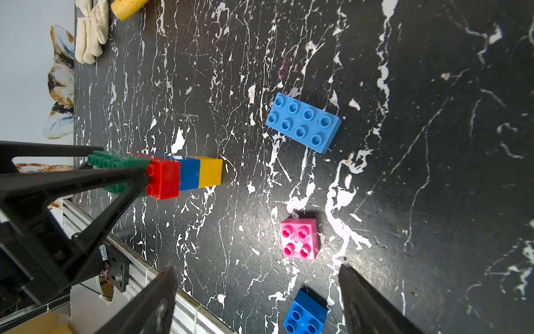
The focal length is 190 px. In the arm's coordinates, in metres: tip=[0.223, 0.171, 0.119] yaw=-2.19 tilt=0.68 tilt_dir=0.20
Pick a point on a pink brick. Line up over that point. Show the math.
Pink brick: at (299, 238)
Spot straight below the gripper: (310, 227)
Error right in the picture ≈ -0.010 m
Error up in the picture ≈ -0.012 m
Picture right, in the arm's axes = (cos(yaw), sin(yaw)) = (cos(-2.19), sin(-2.19)) = (-0.580, -0.814)
Picture up, in the arm's axes = (-sin(yaw), cos(yaw)) = (0.814, -0.580)
Move = error right × picture right + error up × picture up = -0.010 × (-0.580, -0.814) + (-0.012) × (0.814, -0.580) = (-0.004, 0.015) m
Goal = tip + move = (0.223, 0.171) + (-0.004, 0.015) = (0.219, 0.186) m
Distance to move = √((-0.004)² + 0.015²) = 0.016 m
Lined up before the move (within 0.02 m)? 0.016 < 0.02, so yes
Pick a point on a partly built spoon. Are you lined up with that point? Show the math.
Partly built spoon: at (185, 174)
Spot straight below the gripper: (310, 227)
Error right in the picture ≈ -0.117 m
Error up in the picture ≈ 0.044 m
Picture right, in the arm's axes = (cos(yaw), sin(yaw)) = (cos(-2.19), sin(-2.19)) = (-0.580, -0.814)
Picture up, in the arm's axes = (-sin(yaw), cos(yaw)) = (0.814, -0.580)
Move = error right × picture right + error up × picture up = -0.117 × (-0.580, -0.814) + 0.044 × (0.814, -0.580) = (0.104, 0.070) m
Goal = tip + move = (0.223, 0.171) + (0.104, 0.070) = (0.327, 0.241) m
Distance to move = √(0.104² + 0.070²) = 0.125 m
Lined up (within 0.02 m)? 0.125 ≥ 0.02, so no
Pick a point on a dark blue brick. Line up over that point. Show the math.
Dark blue brick: at (305, 314)
Spot straight below the gripper: (310, 227)
Error right in the picture ≈ -0.005 m
Error up in the picture ≈ -0.080 m
Picture right, in the arm's axes = (cos(yaw), sin(yaw)) = (cos(-2.19), sin(-2.19)) = (-0.580, -0.814)
Picture up, in the arm's axes = (-sin(yaw), cos(yaw)) = (0.814, -0.580)
Move = error right × picture right + error up × picture up = -0.005 × (-0.580, -0.814) + (-0.080) × (0.814, -0.580) = (-0.062, 0.050) m
Goal = tip + move = (0.223, 0.171) + (-0.062, 0.050) = (0.161, 0.221) m
Distance to move = √((-0.062)² + 0.050²) = 0.080 m
Lined up before the move (within 0.02 m)? 0.080 ≥ 0.02, so no
